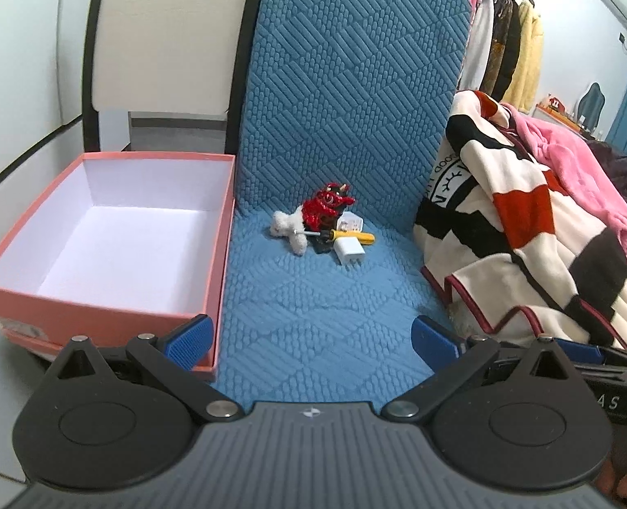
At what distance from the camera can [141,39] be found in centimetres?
38.9

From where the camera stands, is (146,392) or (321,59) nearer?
(146,392)

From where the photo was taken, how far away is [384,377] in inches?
14.87

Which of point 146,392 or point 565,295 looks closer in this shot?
point 146,392

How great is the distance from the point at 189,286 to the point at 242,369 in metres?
0.16

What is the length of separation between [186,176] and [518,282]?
56.7 centimetres

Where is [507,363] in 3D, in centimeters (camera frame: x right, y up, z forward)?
(6.0, -3.4, 7.8)

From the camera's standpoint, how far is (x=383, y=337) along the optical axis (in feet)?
1.40

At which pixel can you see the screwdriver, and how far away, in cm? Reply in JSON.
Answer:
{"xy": [343, 234], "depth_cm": 55.7}

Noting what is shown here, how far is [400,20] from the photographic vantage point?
39.6cm

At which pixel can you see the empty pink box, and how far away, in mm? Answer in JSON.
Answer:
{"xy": [110, 236], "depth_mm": 474}

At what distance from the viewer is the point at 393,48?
0.43 meters

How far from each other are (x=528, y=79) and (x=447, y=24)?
1.53m

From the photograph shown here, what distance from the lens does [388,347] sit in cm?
41.7

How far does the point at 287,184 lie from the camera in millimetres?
563

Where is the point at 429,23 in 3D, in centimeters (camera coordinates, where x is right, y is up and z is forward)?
(20.4, 40.3, 39.8)

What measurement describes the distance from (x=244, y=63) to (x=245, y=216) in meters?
0.28

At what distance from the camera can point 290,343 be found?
0.40 m

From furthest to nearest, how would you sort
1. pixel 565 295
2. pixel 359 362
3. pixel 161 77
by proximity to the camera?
pixel 161 77 > pixel 359 362 > pixel 565 295
